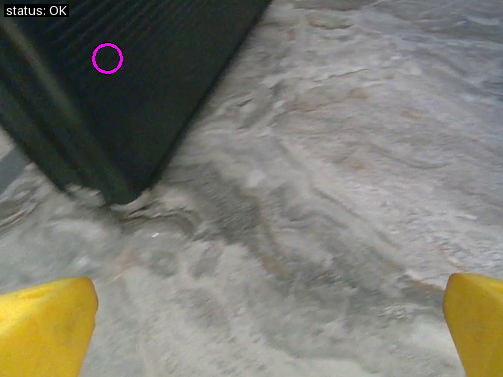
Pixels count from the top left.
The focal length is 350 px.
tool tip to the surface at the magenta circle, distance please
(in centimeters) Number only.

14.0

